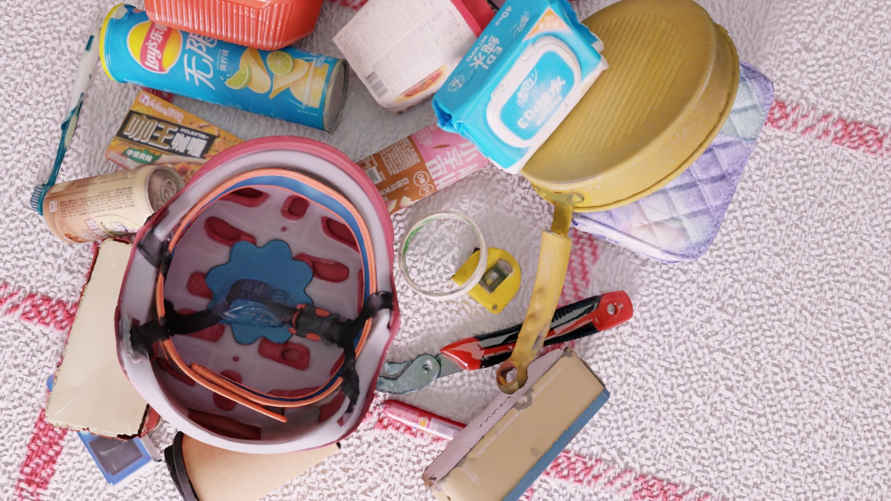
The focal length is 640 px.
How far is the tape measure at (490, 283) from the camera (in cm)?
60.5
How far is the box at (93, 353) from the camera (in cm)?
56.6
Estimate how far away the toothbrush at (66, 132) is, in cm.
61.8
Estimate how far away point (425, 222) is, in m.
0.592
